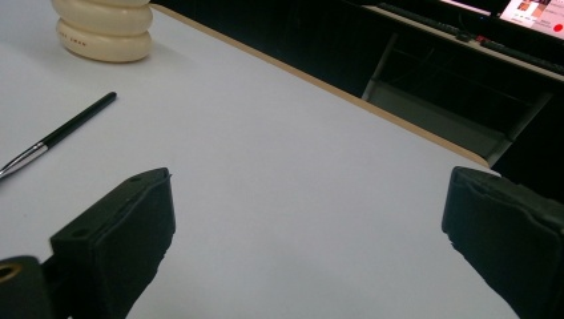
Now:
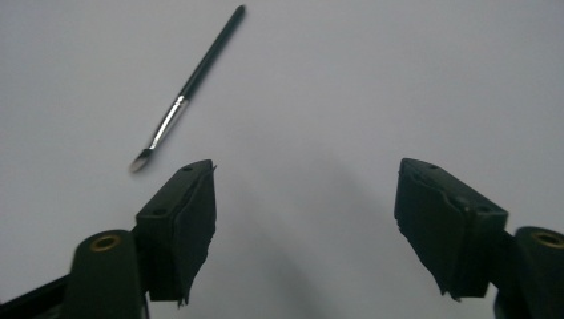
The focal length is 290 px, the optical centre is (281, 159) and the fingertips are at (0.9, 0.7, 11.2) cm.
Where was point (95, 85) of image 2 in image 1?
out of view
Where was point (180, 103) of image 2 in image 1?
[39, 147]
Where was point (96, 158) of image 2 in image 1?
out of view
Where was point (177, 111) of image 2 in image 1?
[34, 151]
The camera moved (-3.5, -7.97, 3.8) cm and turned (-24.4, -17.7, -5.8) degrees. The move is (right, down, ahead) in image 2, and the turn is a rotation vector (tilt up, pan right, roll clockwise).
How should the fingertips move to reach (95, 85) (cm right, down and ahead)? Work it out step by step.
Match in image 1: out of view, so can't triangulate
Depth by eye ~ 18.6 cm
Right of the camera ~ -12.1 cm
Down from the camera ~ -4.8 cm
Offset = (right, down, depth) - fingertips = (-12.1, -4.8, 18.6) - (0.9, 0.7, 11.2) = (-13.0, -5.5, 7.4) cm
Would the fingertips close on that exact spot? no
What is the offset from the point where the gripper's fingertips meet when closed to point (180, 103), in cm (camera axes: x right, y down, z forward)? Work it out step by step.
Match in image 1: (39, 147)
Lens distortion: small
With the camera's turn undone = (39, 147) rotated by (24.4, 17.7, 5.8) degrees = (153, 7)
Parallax in y = 7 - 103 = -96 px
Pixels from centre = 7 - 159 = -152 px
Depth = (focal length * move down - pixels from centre * move ahead) / parallax = (290 * (-7.97) - (-152) * 3.8) / (-96) = (-2311.3 - (-577.6)) / (-96) = -1733.7 / (-96) = 18.1 cm
Right of the camera = (x - centre x) * depth / focal length = (180 - 281) * 18.1 / 290 = -6.3 cm
Down from the camera = (y - centre y) * depth / focal length = (103 - 159) * 18.1 / 290 = -3.5 cm
Offset = (right, down, depth) - fingertips = (-6.3, -3.5, 18.1) - (0.9, 0.7, 11.2) = (-7.2, -4.2, 6.9) cm
Would the fingertips close on that exact spot? no
